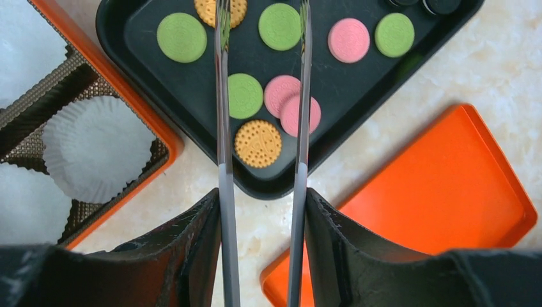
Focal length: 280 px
After swapping the orange lid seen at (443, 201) with the dotted orange cookie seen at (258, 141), is the dotted orange cookie on the right or left side of the orange lid, as seen by the camera?
Answer:
Right
Swiping the orange lid toward the gripper: right or left, from the camera's view?
Answer:
Left
If the left and right halves of the photo were swapped, would the part of the black plastic tray seen at (353, 87) end up in the right half?
Answer:
No
